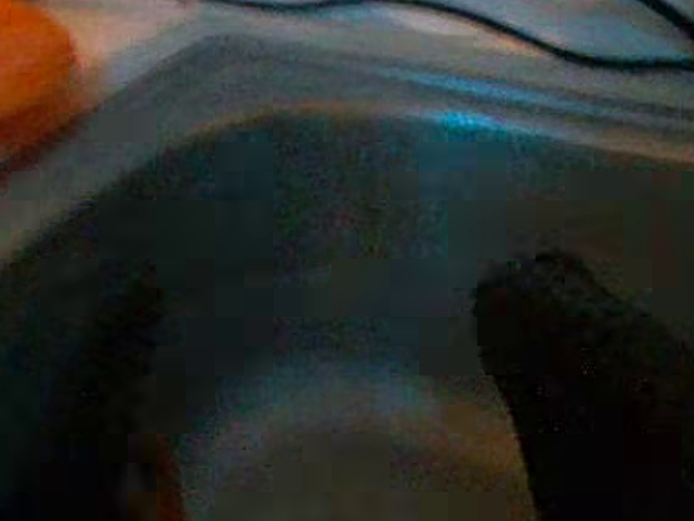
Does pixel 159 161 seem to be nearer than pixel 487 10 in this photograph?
Yes

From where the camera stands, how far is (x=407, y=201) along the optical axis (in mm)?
318

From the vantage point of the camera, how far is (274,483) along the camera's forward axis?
331 mm

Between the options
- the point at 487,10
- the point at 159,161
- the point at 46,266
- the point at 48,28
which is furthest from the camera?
the point at 487,10

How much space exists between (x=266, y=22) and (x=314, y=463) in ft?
0.718

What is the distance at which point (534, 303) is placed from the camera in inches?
3.58

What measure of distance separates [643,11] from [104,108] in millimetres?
242

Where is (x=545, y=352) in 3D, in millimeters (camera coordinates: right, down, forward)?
(23, 11, 88)

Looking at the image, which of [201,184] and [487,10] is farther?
[487,10]

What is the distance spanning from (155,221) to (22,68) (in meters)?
0.083

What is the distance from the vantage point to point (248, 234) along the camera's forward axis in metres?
0.296

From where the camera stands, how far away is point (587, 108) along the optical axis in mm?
314

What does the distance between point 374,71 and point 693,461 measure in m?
0.279

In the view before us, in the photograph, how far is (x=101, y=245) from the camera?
0.756ft

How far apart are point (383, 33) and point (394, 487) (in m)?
0.218

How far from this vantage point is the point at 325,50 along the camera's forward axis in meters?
0.342

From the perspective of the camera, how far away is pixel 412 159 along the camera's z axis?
311 millimetres

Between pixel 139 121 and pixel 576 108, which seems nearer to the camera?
pixel 139 121

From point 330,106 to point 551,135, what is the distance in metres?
0.089

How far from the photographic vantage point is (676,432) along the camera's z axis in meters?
0.068

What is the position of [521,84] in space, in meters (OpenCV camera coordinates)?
(0.076, -0.077, 0.324)

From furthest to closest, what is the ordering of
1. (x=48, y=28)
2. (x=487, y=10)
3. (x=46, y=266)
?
1. (x=487, y=10)
2. (x=48, y=28)
3. (x=46, y=266)

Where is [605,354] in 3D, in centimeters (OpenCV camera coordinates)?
(2.6, 0.9, 7.7)
